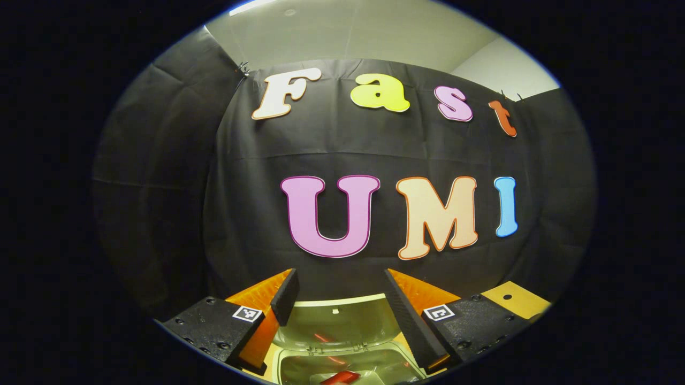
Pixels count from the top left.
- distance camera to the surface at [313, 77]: 56 cm
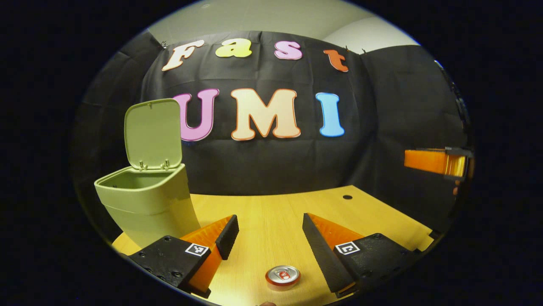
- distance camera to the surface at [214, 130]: 65 cm
